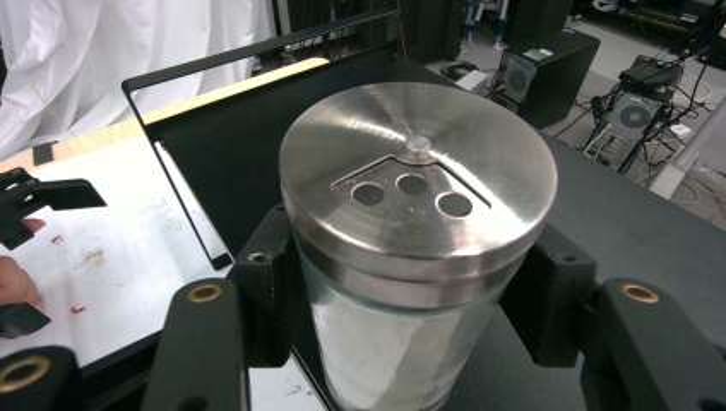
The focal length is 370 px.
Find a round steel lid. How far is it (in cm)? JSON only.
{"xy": [420, 173], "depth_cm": 5.3}
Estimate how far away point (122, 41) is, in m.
1.43
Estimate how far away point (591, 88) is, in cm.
197.3
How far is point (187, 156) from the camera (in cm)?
22.6
